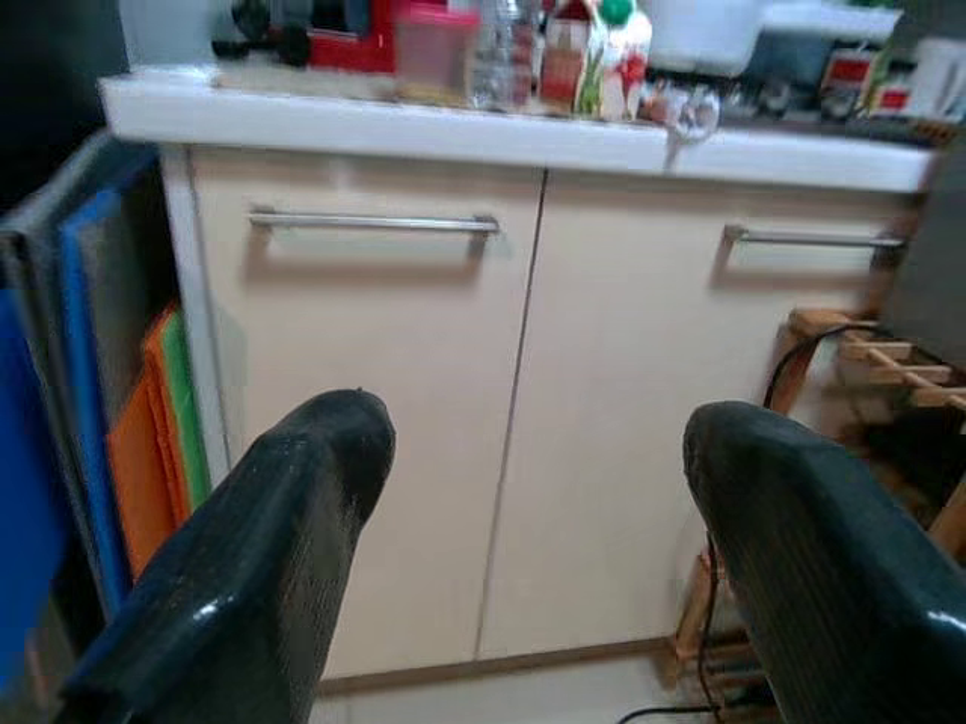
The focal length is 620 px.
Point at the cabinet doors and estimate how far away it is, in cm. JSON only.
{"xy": [385, 325], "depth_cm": 56.0}
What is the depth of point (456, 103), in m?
0.496
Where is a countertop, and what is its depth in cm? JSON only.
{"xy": [378, 127], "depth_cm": 46.9}
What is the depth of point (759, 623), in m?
0.077
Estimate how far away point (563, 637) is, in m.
0.846
